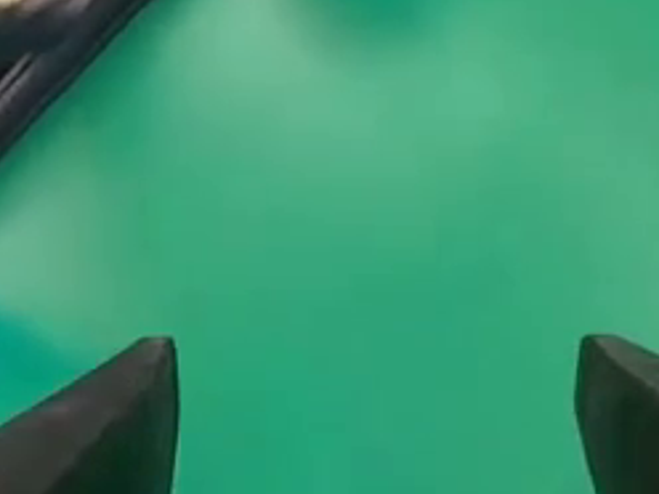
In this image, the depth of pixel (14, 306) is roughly 37.4 cm.
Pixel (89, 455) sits 7.3 cm from the camera.
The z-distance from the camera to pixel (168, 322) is 31.6 cm.
